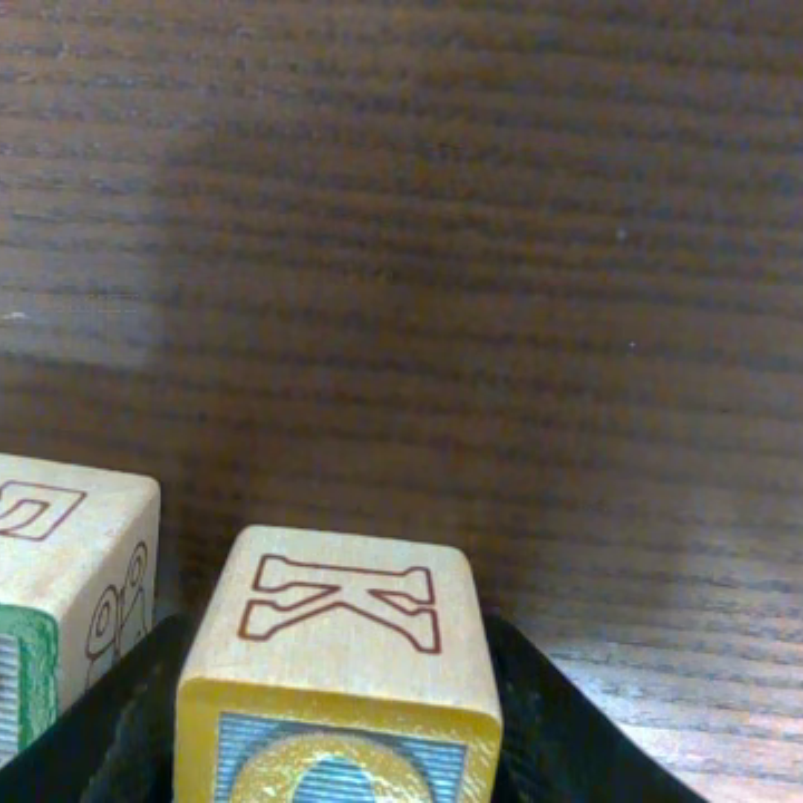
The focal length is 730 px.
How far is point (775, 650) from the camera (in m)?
0.09
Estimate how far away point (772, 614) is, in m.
0.09
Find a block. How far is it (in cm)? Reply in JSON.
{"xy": [337, 701], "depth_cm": 6.5}
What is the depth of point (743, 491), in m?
0.09
